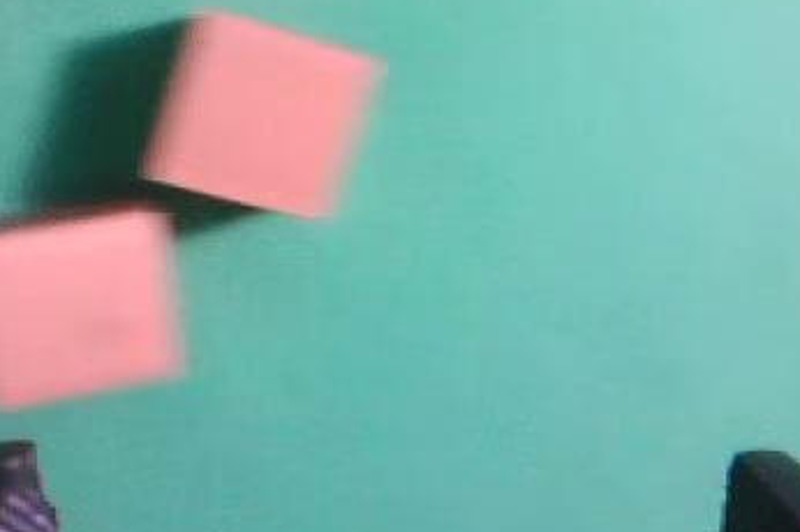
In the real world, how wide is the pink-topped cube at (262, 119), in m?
0.032 m

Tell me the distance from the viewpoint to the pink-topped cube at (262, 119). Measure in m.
0.187 m

